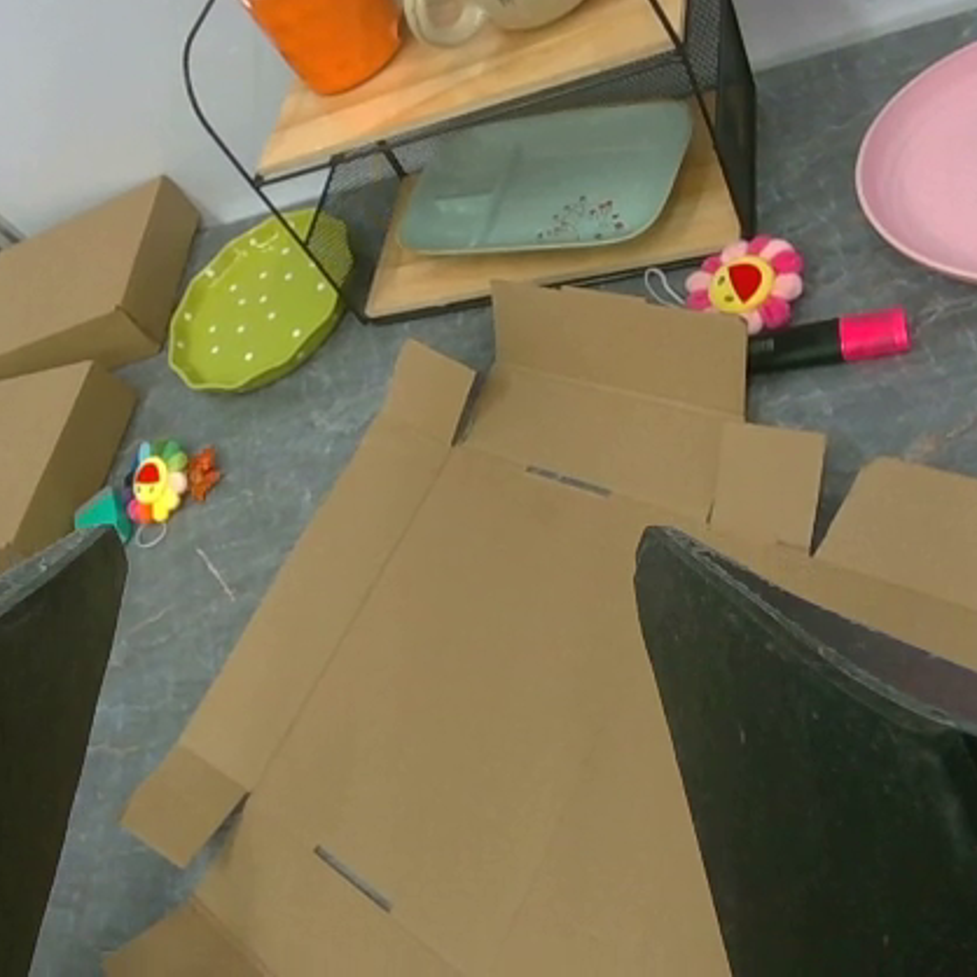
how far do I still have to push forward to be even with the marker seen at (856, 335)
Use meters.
0.272

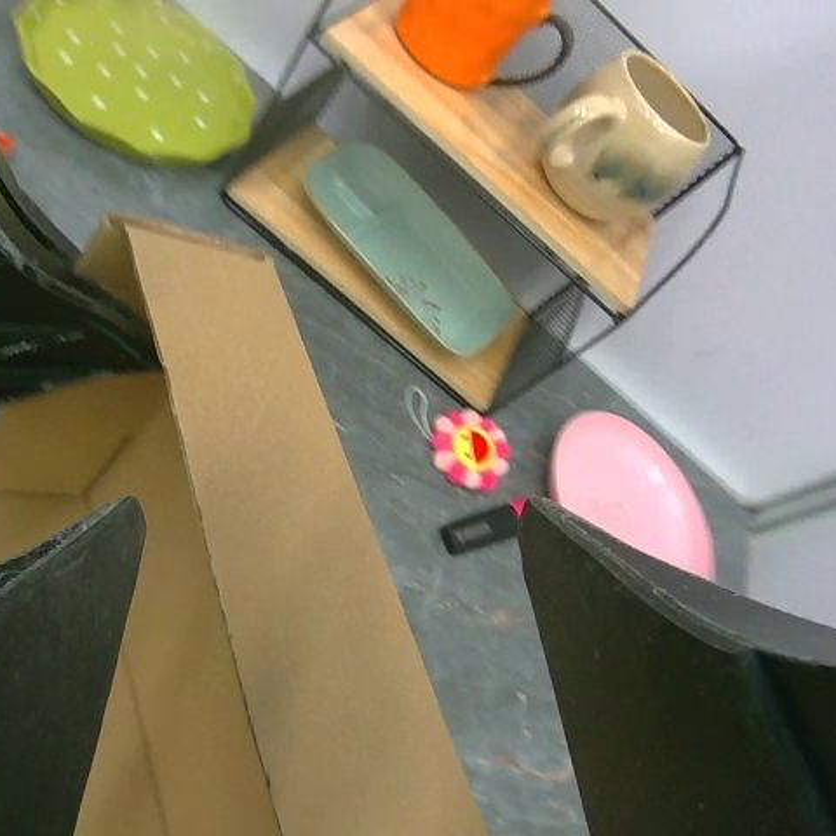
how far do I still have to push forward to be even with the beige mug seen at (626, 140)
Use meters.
0.336

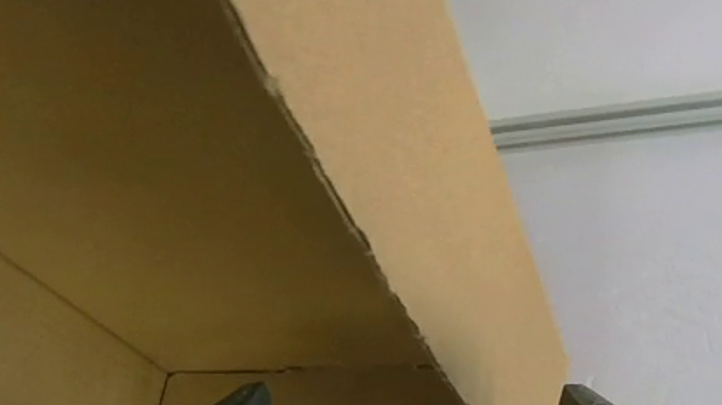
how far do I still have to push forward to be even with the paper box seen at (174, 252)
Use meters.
0.063

